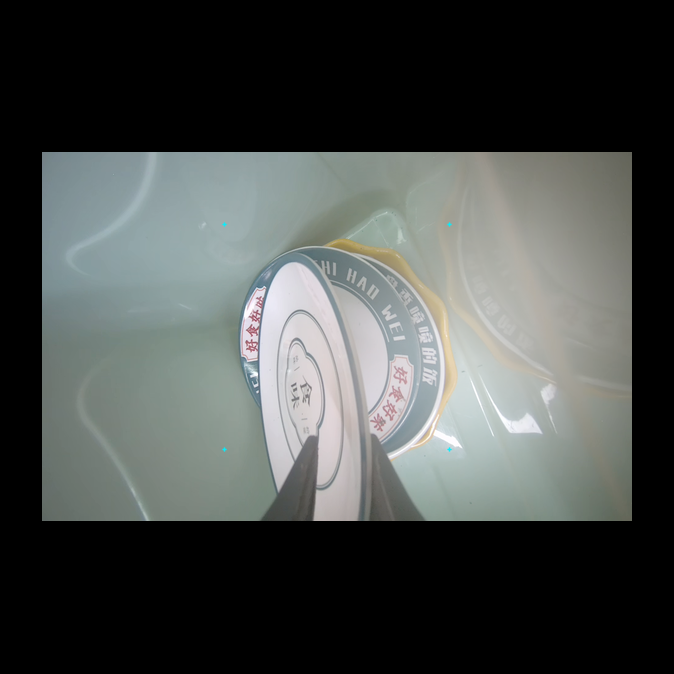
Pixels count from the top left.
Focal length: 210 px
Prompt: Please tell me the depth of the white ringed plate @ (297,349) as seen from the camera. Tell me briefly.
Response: Somewhere near 145 mm.

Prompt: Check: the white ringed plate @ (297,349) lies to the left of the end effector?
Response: yep

